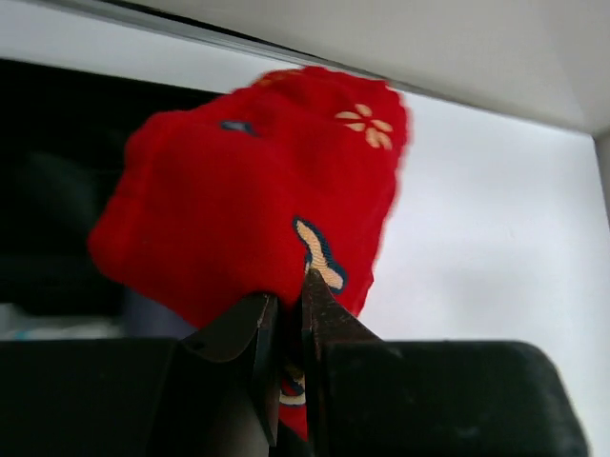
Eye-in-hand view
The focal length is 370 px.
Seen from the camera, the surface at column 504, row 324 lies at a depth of 56.7 cm.
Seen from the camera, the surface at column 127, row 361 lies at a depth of 3.2 cm.
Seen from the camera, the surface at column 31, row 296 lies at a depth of 31.7 cm.
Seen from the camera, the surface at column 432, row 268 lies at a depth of 53.3 cm.
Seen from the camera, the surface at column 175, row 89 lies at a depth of 32.4 cm.
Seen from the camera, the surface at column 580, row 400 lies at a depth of 60.0 cm.
